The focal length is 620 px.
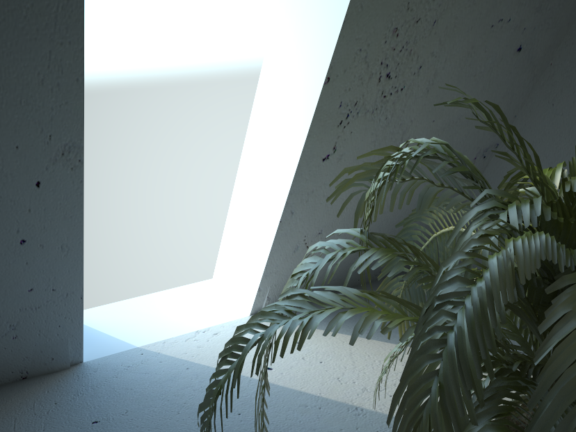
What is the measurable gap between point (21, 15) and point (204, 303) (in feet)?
5.23

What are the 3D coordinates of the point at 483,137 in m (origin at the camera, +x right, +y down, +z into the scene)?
(0.73, -0.29, 2.33)

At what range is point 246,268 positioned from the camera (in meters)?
2.43

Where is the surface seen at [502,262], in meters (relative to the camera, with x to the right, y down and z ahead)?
(0.27, 0.06, 0.78)

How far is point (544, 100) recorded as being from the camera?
2.21m

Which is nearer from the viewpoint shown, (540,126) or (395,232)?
(540,126)

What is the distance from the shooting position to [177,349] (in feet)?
7.30

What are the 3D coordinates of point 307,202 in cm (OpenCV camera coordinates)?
(7, -5, 211)

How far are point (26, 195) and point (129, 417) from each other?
719 millimetres

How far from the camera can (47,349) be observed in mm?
2022

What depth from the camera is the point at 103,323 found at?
242cm

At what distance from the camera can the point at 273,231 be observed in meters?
2.17

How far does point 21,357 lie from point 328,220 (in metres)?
1.14

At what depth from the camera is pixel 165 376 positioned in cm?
203

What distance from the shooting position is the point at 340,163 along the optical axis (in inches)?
80.0

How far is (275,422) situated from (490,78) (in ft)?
4.27

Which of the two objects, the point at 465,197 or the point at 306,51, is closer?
the point at 465,197

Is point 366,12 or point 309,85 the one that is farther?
point 309,85

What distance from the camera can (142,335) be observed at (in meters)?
2.35

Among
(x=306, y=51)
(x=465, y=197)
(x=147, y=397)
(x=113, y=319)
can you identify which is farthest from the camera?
(x=113, y=319)

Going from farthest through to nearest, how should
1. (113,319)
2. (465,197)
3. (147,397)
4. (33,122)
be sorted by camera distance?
(113,319) → (147,397) → (33,122) → (465,197)

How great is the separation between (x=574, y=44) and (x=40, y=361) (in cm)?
207

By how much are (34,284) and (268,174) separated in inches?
32.7
